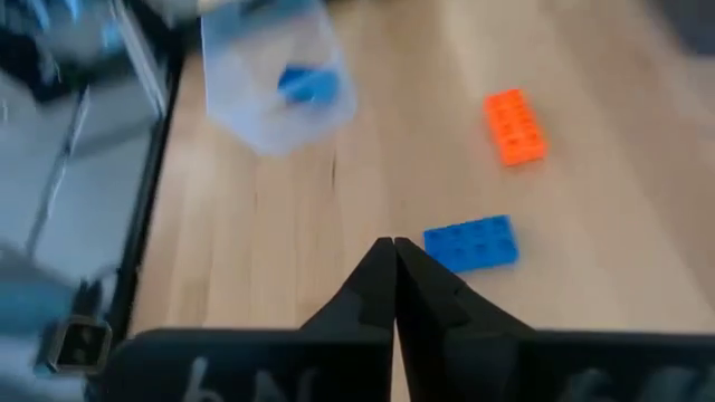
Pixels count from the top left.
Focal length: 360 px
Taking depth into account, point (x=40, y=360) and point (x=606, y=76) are 54.3 cm apart.
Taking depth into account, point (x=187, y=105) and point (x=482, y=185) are 40.7 cm apart.
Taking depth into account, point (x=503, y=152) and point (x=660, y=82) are 14.3 cm apart.
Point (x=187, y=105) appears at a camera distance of 49.6 cm.
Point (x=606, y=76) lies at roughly 31.3 cm from the camera.
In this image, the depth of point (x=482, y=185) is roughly 30.4 cm.
